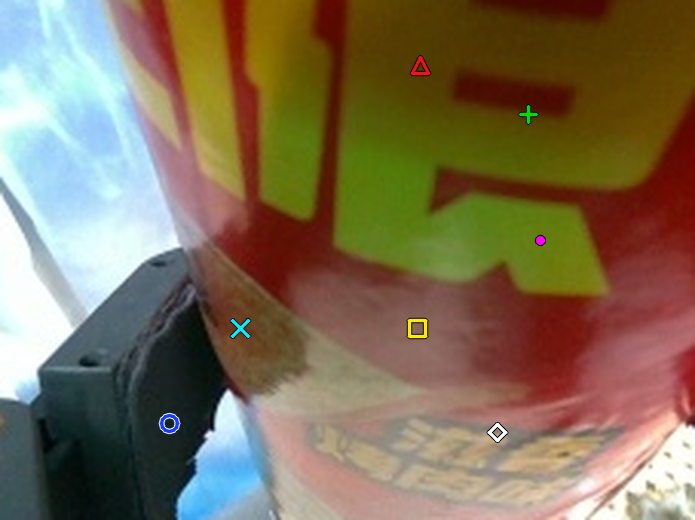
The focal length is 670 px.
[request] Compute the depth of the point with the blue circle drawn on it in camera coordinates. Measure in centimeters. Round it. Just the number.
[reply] 8
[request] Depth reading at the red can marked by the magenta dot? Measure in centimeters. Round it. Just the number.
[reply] 4
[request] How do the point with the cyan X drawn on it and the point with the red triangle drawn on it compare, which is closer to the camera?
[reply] point with the red triangle drawn on it
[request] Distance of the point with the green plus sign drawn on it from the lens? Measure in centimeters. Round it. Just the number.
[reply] 4
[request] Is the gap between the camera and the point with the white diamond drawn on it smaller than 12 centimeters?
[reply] yes
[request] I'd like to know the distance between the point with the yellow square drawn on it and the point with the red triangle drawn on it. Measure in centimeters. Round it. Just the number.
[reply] 2
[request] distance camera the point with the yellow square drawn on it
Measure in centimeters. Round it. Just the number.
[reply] 5
